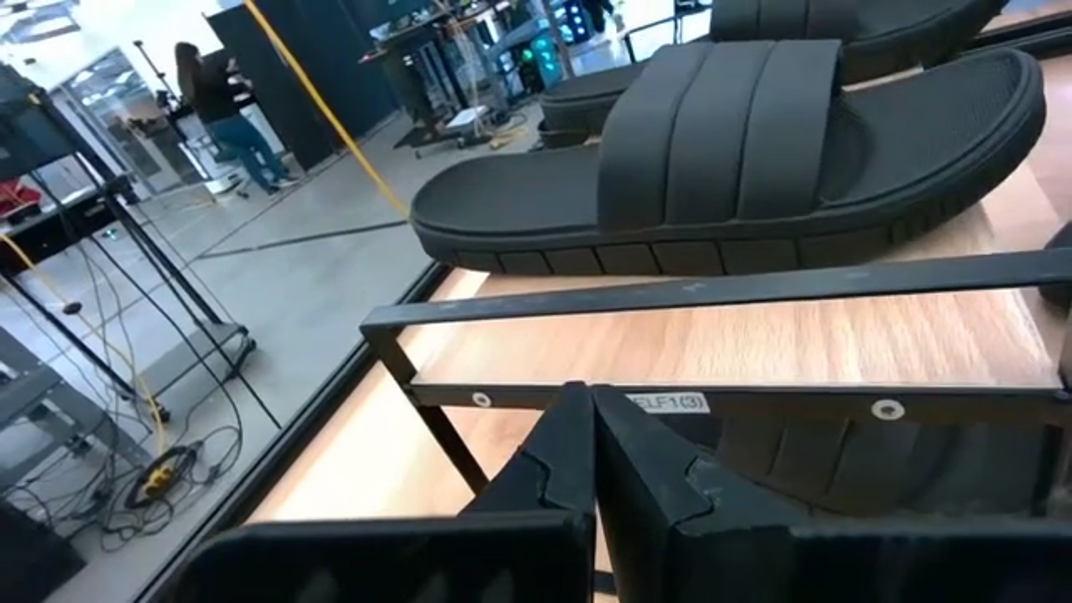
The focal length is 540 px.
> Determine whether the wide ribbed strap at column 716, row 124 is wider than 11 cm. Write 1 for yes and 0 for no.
0
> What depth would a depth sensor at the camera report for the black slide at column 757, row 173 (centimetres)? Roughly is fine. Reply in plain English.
The range from the camera to the black slide at column 757, row 173 is 18 cm.
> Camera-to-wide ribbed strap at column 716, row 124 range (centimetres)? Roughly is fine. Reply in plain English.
The camera is separated from the wide ribbed strap at column 716, row 124 by 18 cm.
